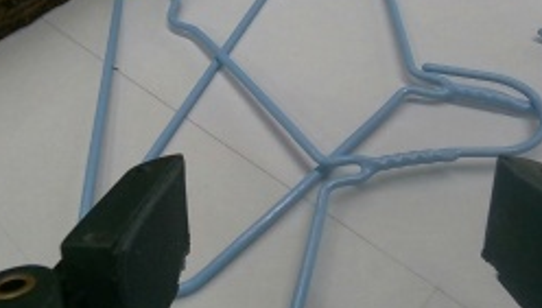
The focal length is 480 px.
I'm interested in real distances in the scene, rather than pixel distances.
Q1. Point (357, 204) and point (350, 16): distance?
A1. 12.5cm

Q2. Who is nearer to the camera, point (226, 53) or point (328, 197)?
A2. point (328, 197)

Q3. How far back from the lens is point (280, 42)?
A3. 26.0cm

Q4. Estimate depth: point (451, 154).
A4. 19.4cm

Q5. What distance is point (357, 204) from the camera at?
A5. 18.9cm

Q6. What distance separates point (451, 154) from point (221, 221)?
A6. 9.9cm

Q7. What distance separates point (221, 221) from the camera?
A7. 19.3cm

